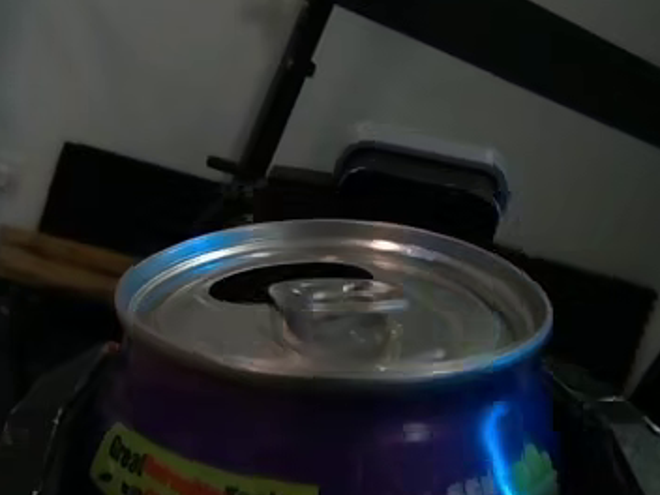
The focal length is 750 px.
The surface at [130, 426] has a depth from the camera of 7.0 centimeters.
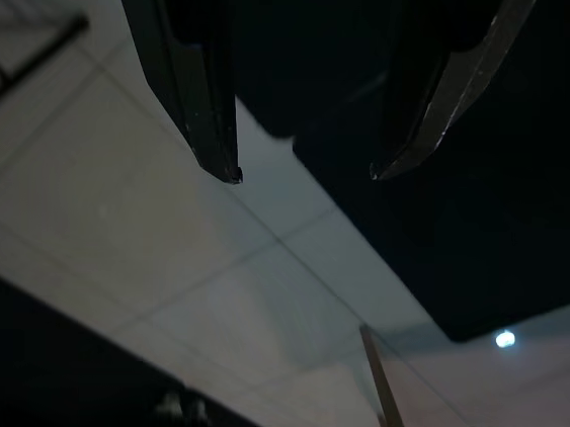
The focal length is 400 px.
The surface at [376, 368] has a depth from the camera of 96.3 centimeters.
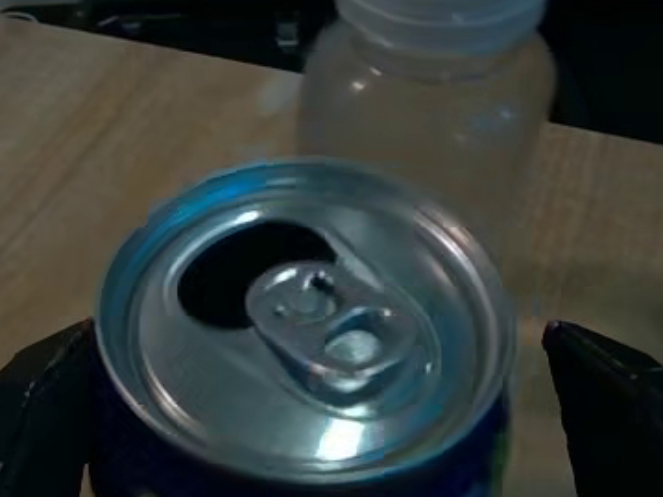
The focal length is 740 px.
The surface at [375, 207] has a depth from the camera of 10.2 centimeters.
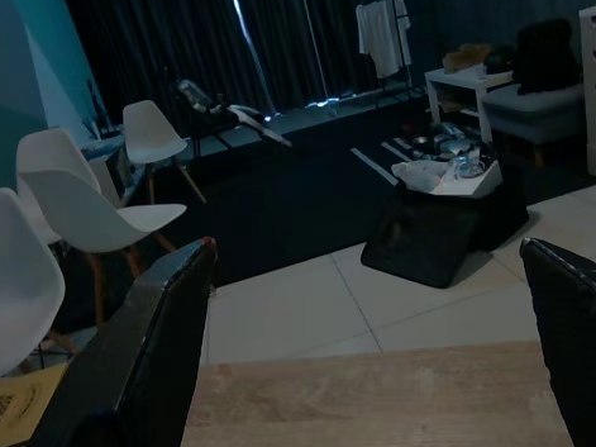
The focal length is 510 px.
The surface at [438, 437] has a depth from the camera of 33.5 centimeters.
